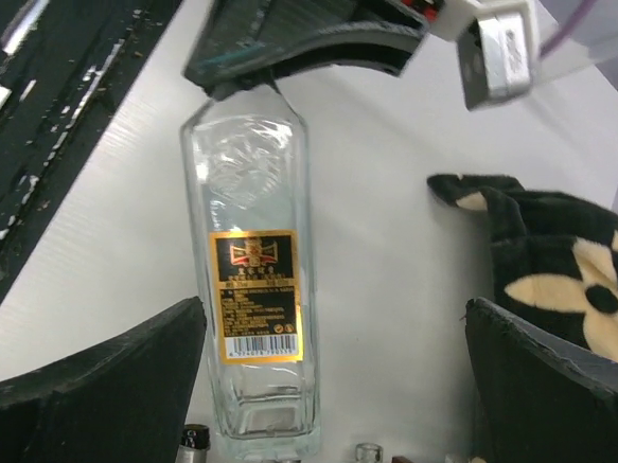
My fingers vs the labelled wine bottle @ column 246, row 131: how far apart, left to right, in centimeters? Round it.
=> Left 4 centimeters
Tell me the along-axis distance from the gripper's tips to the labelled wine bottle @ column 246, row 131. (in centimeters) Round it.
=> 11 centimeters
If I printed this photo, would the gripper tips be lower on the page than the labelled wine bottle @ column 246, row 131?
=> Yes
